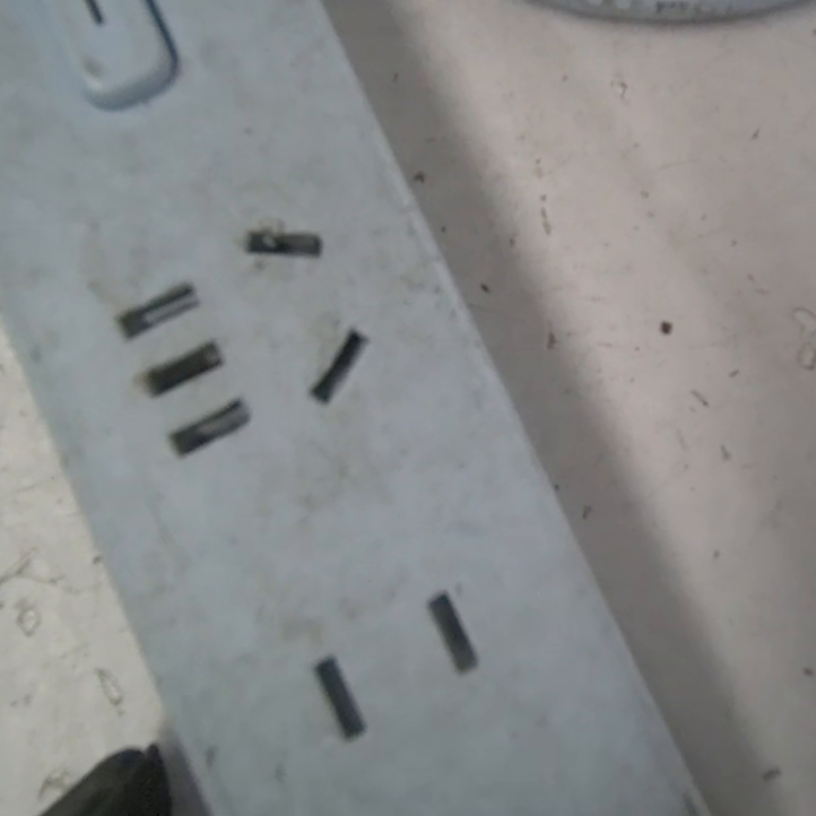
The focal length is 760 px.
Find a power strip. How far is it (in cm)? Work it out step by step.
Location: (416, 720)
Endpoints: (87, 516), (477, 334)
Size in the image = √((477 - 87)² + (516 - 334)²) = 430 px
Physical size ≈ 4.2 cm
Distance = focal length × physical size / size in the image = 760 × 4.2 / 430 = 7.4 cm
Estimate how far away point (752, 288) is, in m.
0.116
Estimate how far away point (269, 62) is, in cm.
8.3
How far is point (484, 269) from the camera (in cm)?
11.2
